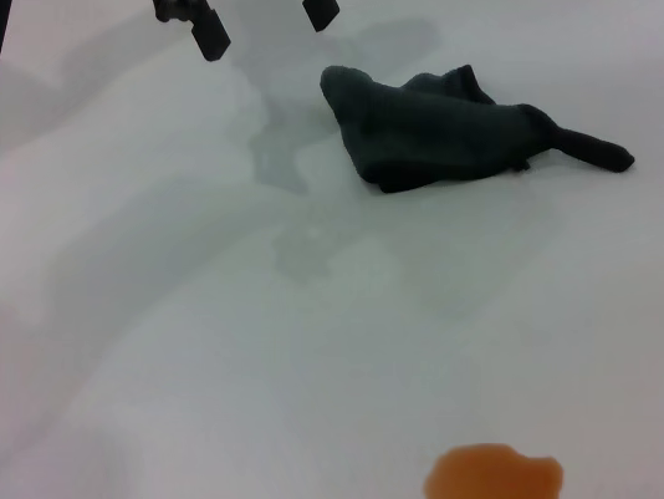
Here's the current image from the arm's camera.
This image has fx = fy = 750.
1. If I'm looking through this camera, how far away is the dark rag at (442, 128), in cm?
Roughly 42.9 centimetres from the viewpoint.
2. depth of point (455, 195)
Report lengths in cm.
Approximately 42.3 centimetres.
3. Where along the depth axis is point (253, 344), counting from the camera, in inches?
Roughly 14.3 inches.
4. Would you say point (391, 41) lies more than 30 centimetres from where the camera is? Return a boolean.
true
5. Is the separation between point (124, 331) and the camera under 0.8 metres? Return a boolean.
true
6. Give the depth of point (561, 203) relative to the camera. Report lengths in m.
Estimated at 0.412 metres.
